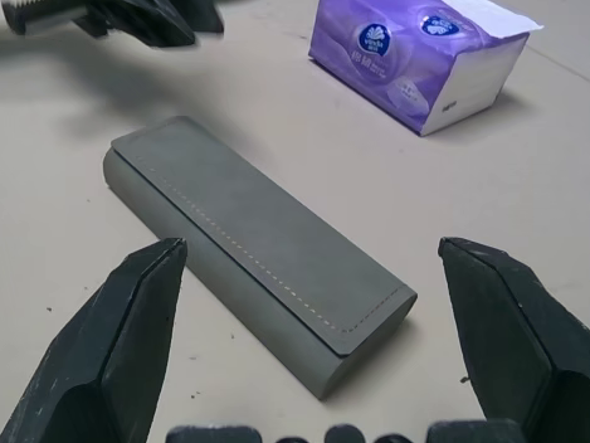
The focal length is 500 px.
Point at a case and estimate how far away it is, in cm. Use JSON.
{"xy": [256, 247], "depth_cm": 20.3}
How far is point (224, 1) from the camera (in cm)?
45.4
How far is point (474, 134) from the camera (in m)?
0.348
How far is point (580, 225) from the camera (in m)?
0.289
